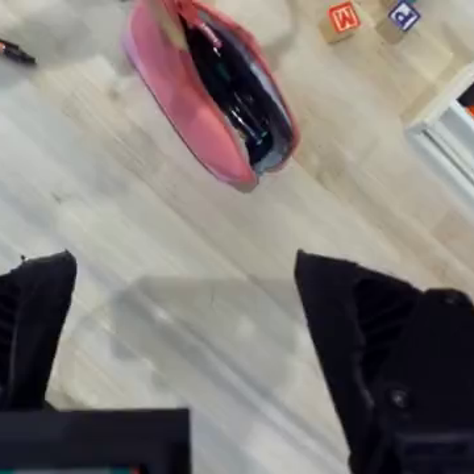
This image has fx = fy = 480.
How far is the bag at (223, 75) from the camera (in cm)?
50.5
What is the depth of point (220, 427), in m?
0.533
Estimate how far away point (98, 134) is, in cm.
53.2
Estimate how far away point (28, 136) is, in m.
0.525
